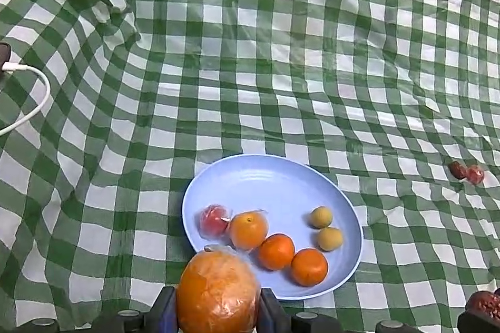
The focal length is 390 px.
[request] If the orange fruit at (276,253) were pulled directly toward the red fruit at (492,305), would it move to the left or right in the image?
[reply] right
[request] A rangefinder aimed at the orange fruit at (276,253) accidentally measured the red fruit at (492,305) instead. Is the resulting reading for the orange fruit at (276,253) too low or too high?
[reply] too low
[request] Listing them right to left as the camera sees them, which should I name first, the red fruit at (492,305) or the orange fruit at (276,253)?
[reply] the red fruit
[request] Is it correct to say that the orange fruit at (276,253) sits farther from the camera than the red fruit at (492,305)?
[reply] yes
